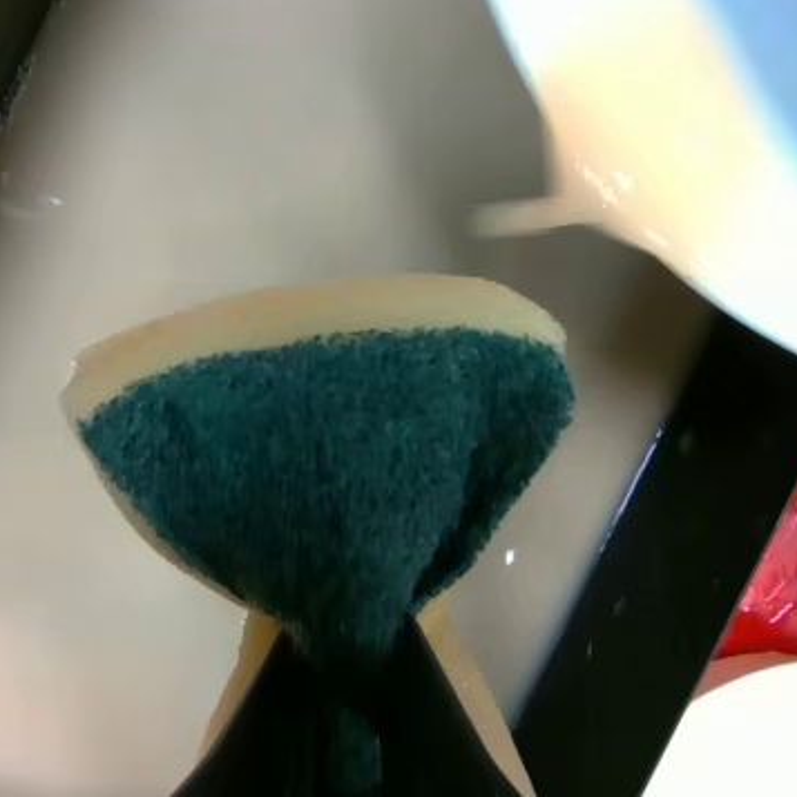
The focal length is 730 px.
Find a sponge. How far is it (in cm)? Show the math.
Location: (320, 425)
Endpoints: (213, 584), (568, 376)
Span in the image = sqrt((568 - 213)^2 + (584 - 376)^2) = 411 px
True span ≈ 4.5 cm
Depth = focal length * true span / span in the image = 730 * 4.5 / 411 = 8.0 cm
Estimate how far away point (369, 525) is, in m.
0.077
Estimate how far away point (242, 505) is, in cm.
7.6
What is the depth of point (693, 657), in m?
0.163
